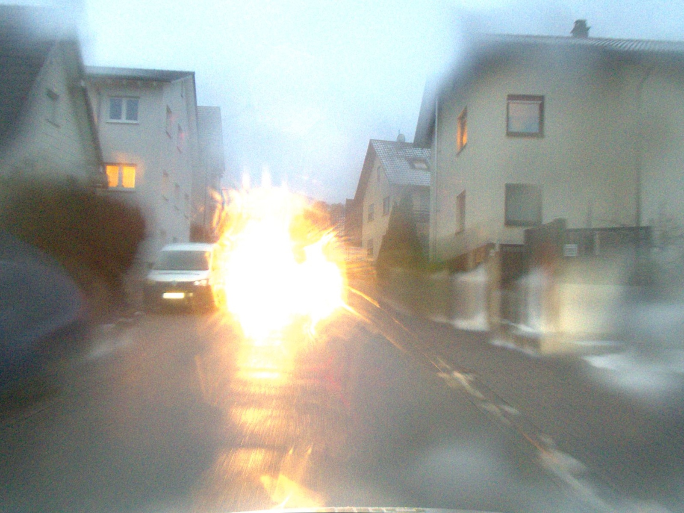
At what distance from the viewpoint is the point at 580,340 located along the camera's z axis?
1133cm

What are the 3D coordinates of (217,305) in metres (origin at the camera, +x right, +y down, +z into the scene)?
(-3.22, 1.19, 17.79)

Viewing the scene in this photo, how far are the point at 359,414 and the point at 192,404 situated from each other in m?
1.75

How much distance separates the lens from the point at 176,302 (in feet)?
57.7

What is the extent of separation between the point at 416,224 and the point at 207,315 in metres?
34.9

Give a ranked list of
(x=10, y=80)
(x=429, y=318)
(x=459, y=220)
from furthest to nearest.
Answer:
1. (x=459, y=220)
2. (x=10, y=80)
3. (x=429, y=318)

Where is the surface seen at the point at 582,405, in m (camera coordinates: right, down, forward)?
(2.42, 1.42, 6.99)

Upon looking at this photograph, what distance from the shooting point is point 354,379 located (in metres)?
8.61

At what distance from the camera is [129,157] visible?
3063 cm

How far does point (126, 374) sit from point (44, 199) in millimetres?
9020

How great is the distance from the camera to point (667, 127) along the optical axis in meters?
20.7

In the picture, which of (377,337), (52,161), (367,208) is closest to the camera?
(377,337)

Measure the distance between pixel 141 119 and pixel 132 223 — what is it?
31.9 feet

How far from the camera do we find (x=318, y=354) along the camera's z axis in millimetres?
10923

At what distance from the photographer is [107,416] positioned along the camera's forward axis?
6628 mm

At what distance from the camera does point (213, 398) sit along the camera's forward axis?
24.2 feet

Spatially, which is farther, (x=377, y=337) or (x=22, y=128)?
(x=22, y=128)

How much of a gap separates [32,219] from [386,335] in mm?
8954

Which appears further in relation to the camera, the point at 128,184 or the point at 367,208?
the point at 367,208

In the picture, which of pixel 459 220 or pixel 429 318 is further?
pixel 459 220

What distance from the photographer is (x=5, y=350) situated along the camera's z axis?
245 inches

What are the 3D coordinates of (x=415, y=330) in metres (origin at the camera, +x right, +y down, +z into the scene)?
(1.47, 1.41, 13.81)

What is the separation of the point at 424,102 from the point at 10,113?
17.2 m
